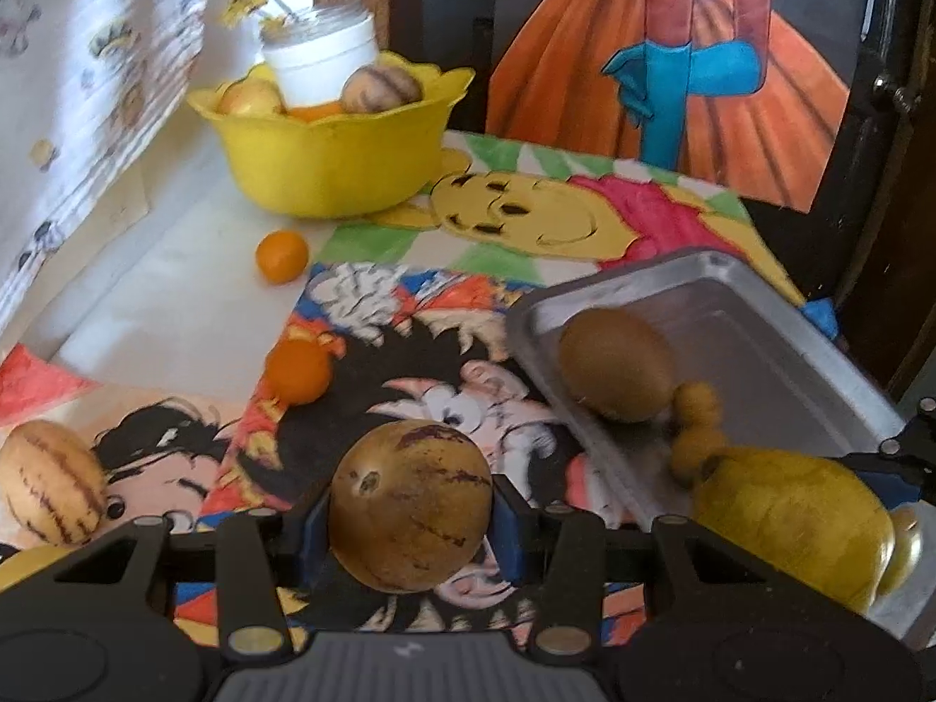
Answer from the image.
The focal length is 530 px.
Someone sharing the camera's viewpoint is told to glance toward the white cup. With 12 o'clock straight ahead, should they glance nearer 3 o'clock or 9 o'clock?
9 o'clock
If the camera fired its flash, would the brown mottled round fruit at pixel (411, 490) catch less of that light than the white cup?
no
Turned upside down by a half turn, would the image show the white cup in its right half?
yes
Someone directly behind the camera, looking where it looks, wants to face the tray at pixel (792, 392). Should they turn left or right?
right
